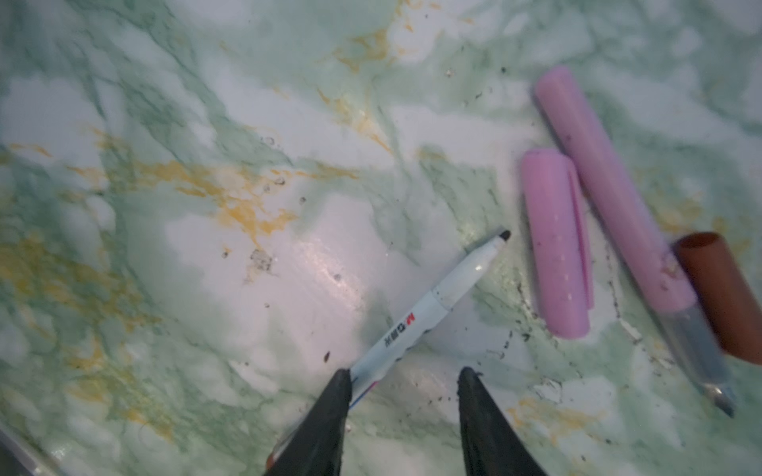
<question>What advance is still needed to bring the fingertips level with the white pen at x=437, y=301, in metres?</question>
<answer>Still 0.013 m.</answer>
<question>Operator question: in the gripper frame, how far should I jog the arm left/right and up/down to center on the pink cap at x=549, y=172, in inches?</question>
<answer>To center the pink cap at x=549, y=172 on the tool axis, the gripper moves 1.8 in to the right and 2.6 in up.</answer>
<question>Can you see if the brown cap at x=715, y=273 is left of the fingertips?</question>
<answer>nope</answer>
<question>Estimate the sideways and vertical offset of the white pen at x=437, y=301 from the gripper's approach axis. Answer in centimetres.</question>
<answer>Shift 1.4 cm to the right and 2.3 cm up.</answer>
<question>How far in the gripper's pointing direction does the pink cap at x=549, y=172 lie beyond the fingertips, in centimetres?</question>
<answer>Roughly 1.8 cm.</answer>
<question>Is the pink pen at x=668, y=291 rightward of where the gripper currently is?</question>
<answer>yep</answer>
